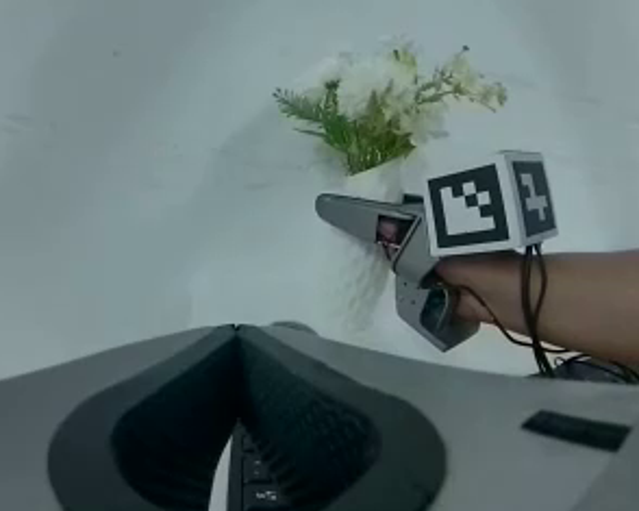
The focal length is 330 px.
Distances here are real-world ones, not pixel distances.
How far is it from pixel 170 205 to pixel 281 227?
5.67 inches

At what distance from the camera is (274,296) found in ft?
1.526

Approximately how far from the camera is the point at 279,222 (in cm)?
42.1

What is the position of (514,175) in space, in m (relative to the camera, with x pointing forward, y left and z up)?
(0.208, -0.131, 0.046)

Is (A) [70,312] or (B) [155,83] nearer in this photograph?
(B) [155,83]

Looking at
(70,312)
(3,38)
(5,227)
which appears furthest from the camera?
(70,312)

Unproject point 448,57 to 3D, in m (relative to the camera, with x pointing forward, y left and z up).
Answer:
(0.387, -0.187, 0.252)

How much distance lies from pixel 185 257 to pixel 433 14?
461mm

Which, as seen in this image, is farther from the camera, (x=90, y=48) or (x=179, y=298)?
(x=179, y=298)

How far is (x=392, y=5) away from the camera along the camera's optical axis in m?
0.336

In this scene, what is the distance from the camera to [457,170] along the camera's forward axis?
8.84 inches

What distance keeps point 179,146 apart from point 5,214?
0.871 feet

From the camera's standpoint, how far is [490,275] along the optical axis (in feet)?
0.824

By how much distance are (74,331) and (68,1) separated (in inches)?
18.01

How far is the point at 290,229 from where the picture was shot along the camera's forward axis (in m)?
0.429

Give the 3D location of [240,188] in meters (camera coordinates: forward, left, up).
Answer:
(0.387, 0.096, 0.080)

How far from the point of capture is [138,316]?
42.7cm

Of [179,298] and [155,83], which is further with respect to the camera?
[179,298]

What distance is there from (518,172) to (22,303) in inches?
23.58

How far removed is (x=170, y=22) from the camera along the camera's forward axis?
10.84 inches

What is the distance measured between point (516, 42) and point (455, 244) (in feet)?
1.325

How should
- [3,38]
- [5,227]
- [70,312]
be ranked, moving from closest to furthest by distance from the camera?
[3,38] < [5,227] < [70,312]

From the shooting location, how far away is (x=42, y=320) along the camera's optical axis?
1.290ft
